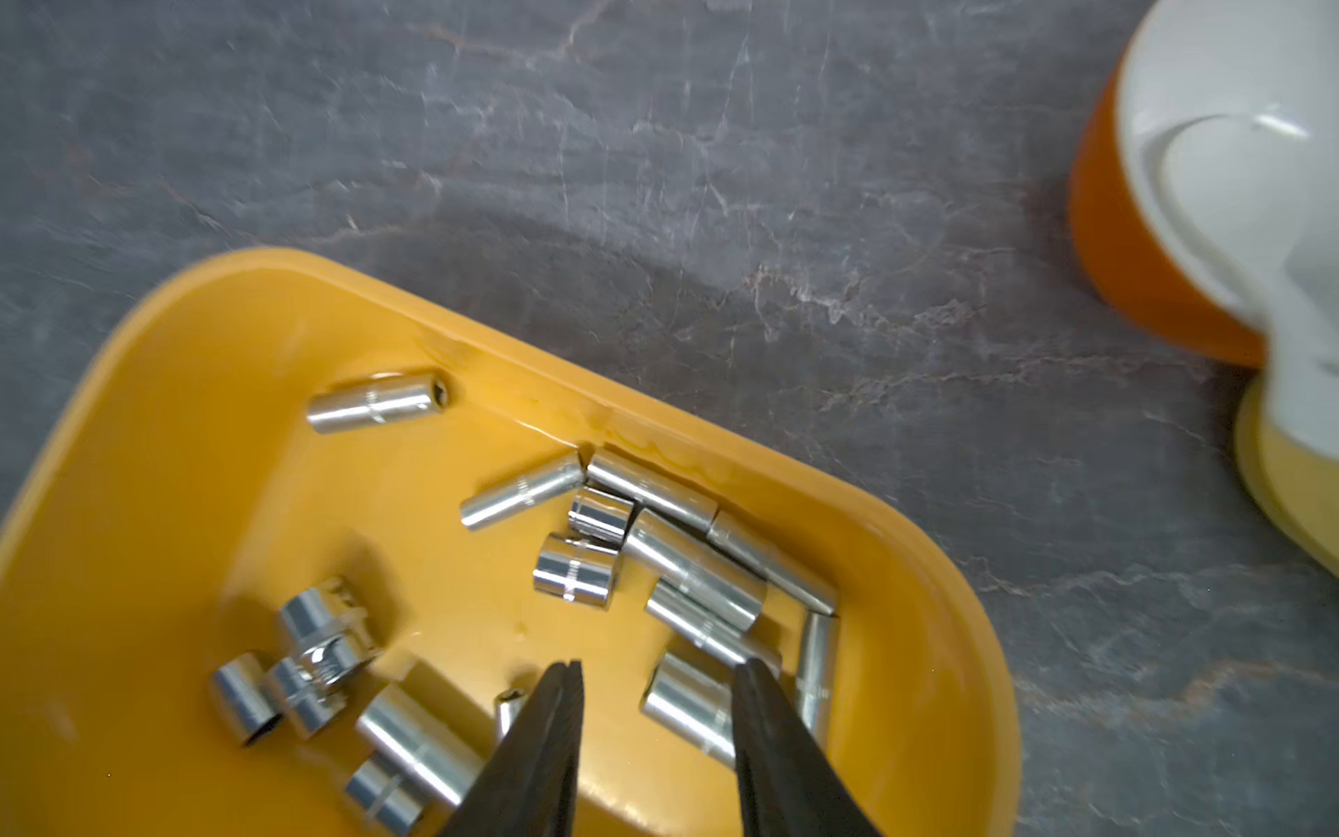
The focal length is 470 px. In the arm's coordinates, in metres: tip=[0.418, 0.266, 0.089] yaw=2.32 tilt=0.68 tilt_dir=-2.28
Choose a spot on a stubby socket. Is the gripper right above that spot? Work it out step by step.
Stubby socket: at (689, 706)
Spot straight below the gripper: (674, 623)
Offset right in the picture ≈ 0.004 m
Offset up in the picture ≈ -0.022 m
Picture right, in the arm's axes = (cos(yaw), sin(yaw)) = (cos(2.32), sin(2.32)) = (-0.681, 0.732)
Picture up, in the arm's axes = (-sin(yaw), cos(yaw)) = (-0.732, -0.681)
Move = offset right × picture right + offset up × picture up = 0.004 × (-0.681, 0.732) + (-0.022) × (-0.732, -0.681) = (0.013, 0.018) m
Goal = tip + move = (0.418, 0.266) + (0.013, 0.018) = (0.431, 0.284) m
Distance to move = √(0.013² + 0.018²) = 0.022 m
Lined up (within 0.02 m)? 0.022 ≥ 0.02, so no
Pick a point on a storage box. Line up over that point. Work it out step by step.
Storage box: at (145, 434)
Spot straight below the gripper: (674, 623)
Offset right in the picture ≈ -0.156 m
Offset up in the picture ≈ 0.052 m
Picture right, in the arm's axes = (cos(yaw), sin(yaw)) = (cos(2.32), sin(2.32)) = (-0.681, 0.732)
Picture up, in the arm's axes = (-sin(yaw), cos(yaw)) = (-0.732, -0.681)
Move = offset right × picture right + offset up × picture up = -0.156 × (-0.681, 0.732) + 0.052 × (-0.732, -0.681) = (0.068, -0.150) m
Goal = tip + move = (0.418, 0.266) + (0.068, -0.150) = (0.486, 0.116) m
Distance to move = √(0.068² + (-0.150)²) = 0.165 m
Lined up already (within 0.02 m)? 0.165 ≥ 0.02, so no
